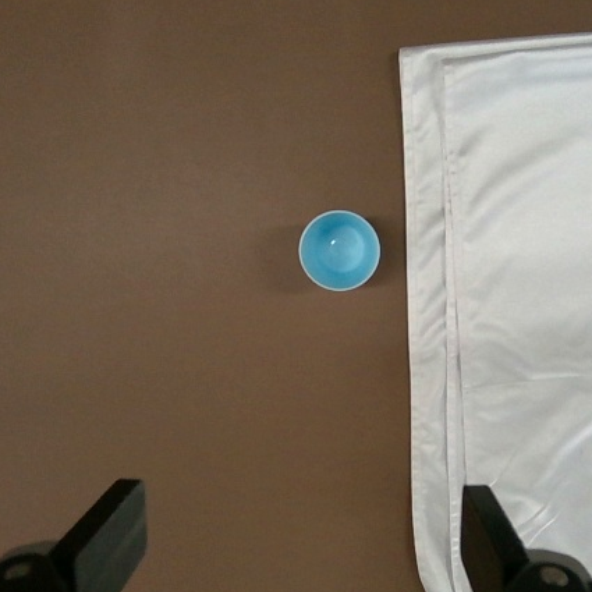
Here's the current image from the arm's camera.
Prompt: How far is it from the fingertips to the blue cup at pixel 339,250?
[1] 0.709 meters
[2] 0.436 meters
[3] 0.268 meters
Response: [2] 0.436 meters

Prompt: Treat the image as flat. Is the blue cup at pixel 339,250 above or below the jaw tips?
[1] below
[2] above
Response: [2] above

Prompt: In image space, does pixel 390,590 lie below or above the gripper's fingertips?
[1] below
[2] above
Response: [1] below

